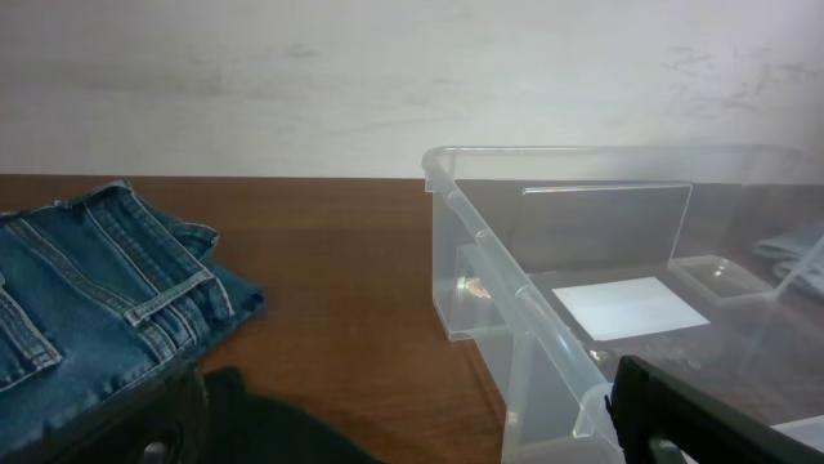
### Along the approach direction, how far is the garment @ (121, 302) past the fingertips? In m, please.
0.171

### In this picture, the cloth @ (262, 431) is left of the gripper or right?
left

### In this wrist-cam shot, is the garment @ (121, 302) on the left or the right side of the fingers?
left

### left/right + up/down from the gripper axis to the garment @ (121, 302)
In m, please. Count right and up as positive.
[-0.206, -0.101]

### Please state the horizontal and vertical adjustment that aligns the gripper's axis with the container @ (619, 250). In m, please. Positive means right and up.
[0.217, -0.137]

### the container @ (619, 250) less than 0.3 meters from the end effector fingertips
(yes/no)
no

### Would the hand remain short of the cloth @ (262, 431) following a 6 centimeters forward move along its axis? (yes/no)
yes

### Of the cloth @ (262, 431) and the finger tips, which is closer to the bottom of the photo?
the cloth @ (262, 431)

